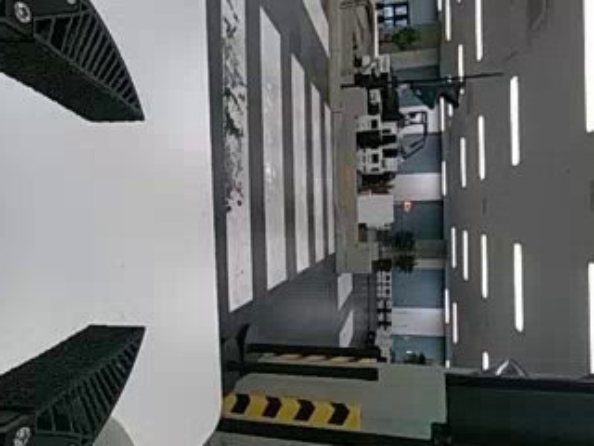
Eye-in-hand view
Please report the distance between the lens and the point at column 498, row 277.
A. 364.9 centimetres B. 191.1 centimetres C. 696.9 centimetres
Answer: C
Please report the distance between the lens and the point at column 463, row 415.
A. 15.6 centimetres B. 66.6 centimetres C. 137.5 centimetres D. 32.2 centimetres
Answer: C
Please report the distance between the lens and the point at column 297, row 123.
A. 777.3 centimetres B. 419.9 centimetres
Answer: B
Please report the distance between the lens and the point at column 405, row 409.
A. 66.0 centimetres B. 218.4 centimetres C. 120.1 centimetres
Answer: B
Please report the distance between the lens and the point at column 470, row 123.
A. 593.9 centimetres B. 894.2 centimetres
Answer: B
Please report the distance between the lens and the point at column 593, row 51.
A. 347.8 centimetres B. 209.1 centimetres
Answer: A
